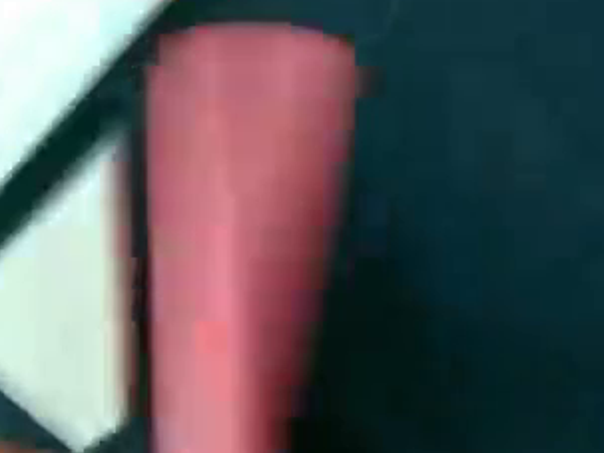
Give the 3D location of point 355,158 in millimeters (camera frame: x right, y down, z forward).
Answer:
(6, -7, 100)

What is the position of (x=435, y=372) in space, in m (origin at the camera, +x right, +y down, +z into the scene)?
(0.017, 0.018, 0.113)

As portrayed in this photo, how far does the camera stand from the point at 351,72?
0.095 meters

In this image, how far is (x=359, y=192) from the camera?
102 mm

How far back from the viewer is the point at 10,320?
107mm

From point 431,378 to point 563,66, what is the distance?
0.135ft

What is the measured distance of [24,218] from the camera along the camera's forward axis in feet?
0.343

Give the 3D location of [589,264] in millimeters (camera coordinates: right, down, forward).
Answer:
(33, 4, 105)

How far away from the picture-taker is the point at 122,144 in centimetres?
9.9

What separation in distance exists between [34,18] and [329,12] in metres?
0.030

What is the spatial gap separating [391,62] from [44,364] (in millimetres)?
55

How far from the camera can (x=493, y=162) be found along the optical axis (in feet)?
0.329

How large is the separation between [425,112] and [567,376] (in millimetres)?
39

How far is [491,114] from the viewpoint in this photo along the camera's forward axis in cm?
9.7

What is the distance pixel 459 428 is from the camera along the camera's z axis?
0.117m

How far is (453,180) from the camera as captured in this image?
3.99 inches
